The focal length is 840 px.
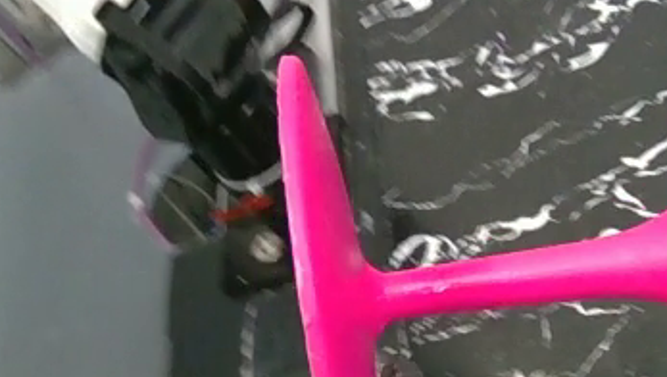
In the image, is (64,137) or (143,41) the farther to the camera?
(64,137)

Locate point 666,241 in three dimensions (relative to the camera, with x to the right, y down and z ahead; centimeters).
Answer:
(5.0, 0.8, 12.2)

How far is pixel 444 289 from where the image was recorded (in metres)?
0.124

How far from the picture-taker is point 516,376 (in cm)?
37.8

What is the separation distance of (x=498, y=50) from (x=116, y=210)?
0.292 meters

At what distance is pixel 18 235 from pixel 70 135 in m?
0.098

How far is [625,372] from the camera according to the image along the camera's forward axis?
35.2 centimetres

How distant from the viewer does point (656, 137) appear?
421mm

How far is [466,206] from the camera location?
45.6 centimetres

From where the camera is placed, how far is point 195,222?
55.9 centimetres

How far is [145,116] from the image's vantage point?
1.591ft

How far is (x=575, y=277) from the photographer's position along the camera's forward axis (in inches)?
4.83

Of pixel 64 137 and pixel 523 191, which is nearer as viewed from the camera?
pixel 523 191

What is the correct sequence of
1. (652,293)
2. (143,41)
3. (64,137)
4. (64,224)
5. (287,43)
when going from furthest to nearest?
(64,137)
(64,224)
(287,43)
(143,41)
(652,293)

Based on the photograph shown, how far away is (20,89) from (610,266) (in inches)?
29.87

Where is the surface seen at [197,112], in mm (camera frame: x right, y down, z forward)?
(-72, -40, 468)

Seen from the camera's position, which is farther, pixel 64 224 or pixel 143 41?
pixel 64 224

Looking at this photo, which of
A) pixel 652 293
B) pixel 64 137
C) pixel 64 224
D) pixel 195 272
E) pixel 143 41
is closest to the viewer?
pixel 652 293

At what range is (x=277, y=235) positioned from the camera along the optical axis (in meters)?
0.506

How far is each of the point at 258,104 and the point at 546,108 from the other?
0.167 m

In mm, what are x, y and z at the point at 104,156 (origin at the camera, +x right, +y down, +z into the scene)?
(-172, -22, 663)

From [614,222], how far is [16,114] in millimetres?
566

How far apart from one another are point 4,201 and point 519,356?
474 millimetres
